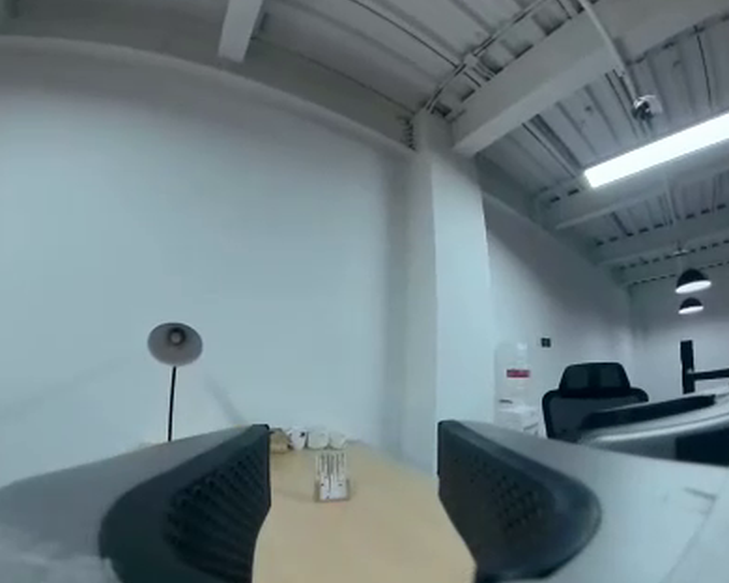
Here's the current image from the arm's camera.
Where along the depth axis is the card stand at [331, 475], counting from the camera? [m] Round it. 0.7
What's the distance to the point at [329, 301] from the camera position? [m] Round it. 1.4
The point at [270, 372] is how far from the camera? [m] Round it. 1.2
